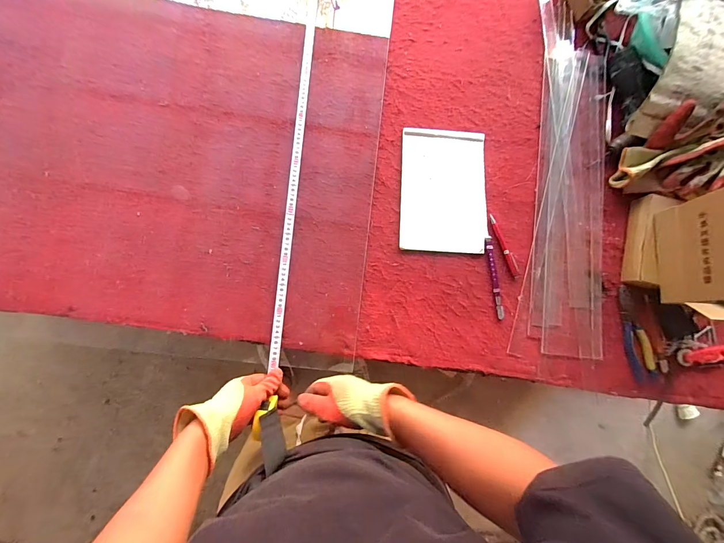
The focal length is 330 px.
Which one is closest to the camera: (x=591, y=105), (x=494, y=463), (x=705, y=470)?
(x=494, y=463)

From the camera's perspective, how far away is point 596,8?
2.438ft

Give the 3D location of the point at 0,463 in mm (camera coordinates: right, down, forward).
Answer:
(-1405, 749, 1270)

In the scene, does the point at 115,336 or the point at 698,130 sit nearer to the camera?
the point at 698,130

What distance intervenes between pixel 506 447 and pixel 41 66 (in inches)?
42.05

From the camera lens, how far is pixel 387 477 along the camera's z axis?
0.352 metres

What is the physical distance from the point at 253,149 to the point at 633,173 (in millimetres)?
789

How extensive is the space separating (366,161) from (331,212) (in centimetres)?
13.4

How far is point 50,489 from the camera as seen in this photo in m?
1.296

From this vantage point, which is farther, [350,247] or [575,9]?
[575,9]

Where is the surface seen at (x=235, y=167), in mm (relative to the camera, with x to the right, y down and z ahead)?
(-256, -211, 659)

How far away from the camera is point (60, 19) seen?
661mm

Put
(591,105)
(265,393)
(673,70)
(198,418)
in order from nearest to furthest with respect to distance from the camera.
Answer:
(198,418) < (265,393) < (673,70) < (591,105)

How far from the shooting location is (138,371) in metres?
1.395

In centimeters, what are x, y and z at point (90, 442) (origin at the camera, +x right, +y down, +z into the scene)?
(-111.9, 70.2, 134.3)

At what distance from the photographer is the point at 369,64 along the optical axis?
712mm

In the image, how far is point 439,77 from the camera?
0.731m

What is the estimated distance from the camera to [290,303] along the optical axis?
627 millimetres

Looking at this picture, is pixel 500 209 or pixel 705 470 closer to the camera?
pixel 500 209

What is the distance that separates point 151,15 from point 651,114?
3.464 feet

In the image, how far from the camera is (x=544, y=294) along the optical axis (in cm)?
67.5

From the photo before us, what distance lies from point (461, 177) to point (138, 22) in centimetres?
75.1

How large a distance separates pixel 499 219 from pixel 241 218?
533 millimetres
